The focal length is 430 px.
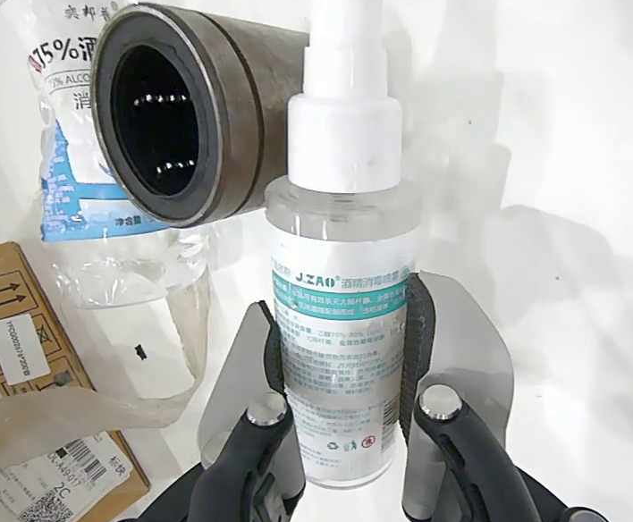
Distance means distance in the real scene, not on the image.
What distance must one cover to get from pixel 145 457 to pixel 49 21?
317 millimetres

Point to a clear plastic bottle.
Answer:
(69,98)

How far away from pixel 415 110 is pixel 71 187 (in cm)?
12.9

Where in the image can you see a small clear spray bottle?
(339, 304)

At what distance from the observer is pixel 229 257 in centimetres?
22.1

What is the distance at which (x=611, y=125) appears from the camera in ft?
0.358

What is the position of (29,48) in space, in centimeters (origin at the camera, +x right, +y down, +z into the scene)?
(-10.1, -7.4, 16.9)

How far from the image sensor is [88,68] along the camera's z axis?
16.8cm

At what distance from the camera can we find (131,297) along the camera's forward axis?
207 mm

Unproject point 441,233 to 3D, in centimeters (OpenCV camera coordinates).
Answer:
(4.1, -1.0, 15.0)

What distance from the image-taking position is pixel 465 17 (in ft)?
0.415

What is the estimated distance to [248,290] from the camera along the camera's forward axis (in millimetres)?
219

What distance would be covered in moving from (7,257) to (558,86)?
394 millimetres

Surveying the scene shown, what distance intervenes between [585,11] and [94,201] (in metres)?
0.175

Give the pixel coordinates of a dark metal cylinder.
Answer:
(176,120)

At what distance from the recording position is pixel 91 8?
0.173 metres

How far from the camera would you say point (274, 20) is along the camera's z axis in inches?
6.59
